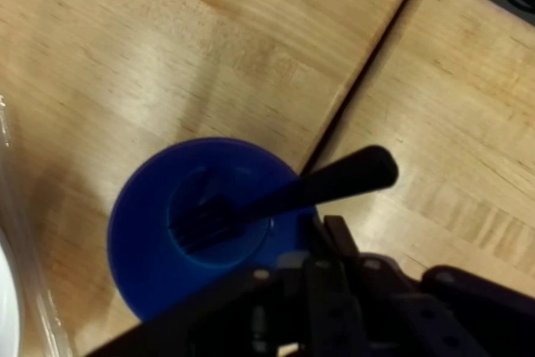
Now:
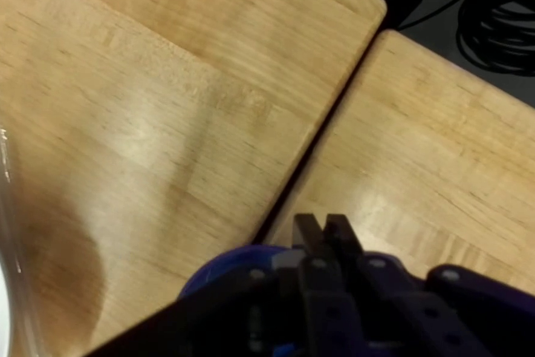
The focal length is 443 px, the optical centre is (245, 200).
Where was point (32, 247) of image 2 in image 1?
[40, 222]
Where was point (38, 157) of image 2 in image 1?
[40, 124]
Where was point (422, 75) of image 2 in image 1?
[470, 25]
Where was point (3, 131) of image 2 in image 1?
[0, 97]
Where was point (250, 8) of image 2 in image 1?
out of view
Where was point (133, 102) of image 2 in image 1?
[141, 61]
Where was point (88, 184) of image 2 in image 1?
[96, 154]
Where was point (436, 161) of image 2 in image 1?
[481, 125]
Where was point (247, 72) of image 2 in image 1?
[269, 25]
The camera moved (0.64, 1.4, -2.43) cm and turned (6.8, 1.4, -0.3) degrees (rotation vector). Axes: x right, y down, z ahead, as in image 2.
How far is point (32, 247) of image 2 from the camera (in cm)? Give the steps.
In image 1: (40, 222)
Lens distortion: small
Without the rotation = (40, 222) rotated by (-6.8, -1.4, 0.3) degrees = (24, 275)
Disparity in y = 275 - 247 = 28 px
Pixels from centre = 275 - 200 = 75 px
Depth = (focal length × move down - pixels from centre × move ahead) / disparity = (443 × 1.4 - 75 × (-2.43)) / 28 = (620.2 - (-182.25)) / 28 = 802.45 / 28 = 28.7 cm
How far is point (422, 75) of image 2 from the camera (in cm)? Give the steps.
In image 1: (470, 25)
Lens distortion: small
Without the rotation = (470, 25) rotated by (-6.8, -1.4, 0.3) degrees = (449, 86)
Disparity in x = 449 - 422 = 27 px
Pixels from centre = 449 - 245 = 204 px
Depth = (focal length × move right - pixels from centre × move ahead) / disparity = (443 × 0.64 - 204 × (-2.43)) / 27 = (283.52 - (-495.72)) / 27 = 779.24 / 27 = 28.9 cm
